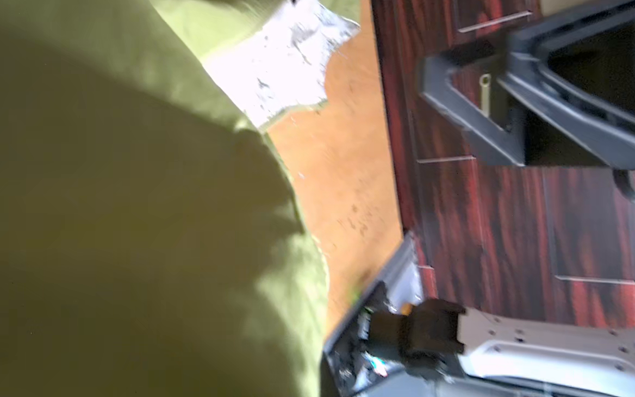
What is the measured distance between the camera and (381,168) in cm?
71.2

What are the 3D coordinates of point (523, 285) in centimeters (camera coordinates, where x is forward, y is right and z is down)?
(76.8, 39.6, 15.2)

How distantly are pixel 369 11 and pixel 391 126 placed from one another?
0.748 feet

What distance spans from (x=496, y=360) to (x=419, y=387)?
0.41m

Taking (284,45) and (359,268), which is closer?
(284,45)

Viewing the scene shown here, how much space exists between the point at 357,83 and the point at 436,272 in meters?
0.44

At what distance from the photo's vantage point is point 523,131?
174mm

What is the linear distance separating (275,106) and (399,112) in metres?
0.45

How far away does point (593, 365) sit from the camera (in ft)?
1.39

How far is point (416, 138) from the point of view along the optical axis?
2.560 feet

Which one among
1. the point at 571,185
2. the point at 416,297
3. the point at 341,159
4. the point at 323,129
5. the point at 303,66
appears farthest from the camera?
the point at 416,297

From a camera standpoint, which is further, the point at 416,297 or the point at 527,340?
the point at 416,297

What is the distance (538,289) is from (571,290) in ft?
0.16

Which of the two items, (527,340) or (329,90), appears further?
(329,90)

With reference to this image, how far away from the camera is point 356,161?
0.61 metres

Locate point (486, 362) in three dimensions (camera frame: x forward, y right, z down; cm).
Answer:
(47.1, 19.7, 17.8)

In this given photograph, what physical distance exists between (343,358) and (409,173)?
414 millimetres

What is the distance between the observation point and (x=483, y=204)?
75.9cm

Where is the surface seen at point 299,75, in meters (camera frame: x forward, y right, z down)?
(0.439, -0.022, -0.142)

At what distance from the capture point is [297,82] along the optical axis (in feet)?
1.43

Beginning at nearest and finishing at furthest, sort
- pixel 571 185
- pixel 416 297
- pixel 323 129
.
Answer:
pixel 323 129 < pixel 571 185 < pixel 416 297

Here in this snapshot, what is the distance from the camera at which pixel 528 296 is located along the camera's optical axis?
0.77 m

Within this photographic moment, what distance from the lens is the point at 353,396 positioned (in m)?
0.52
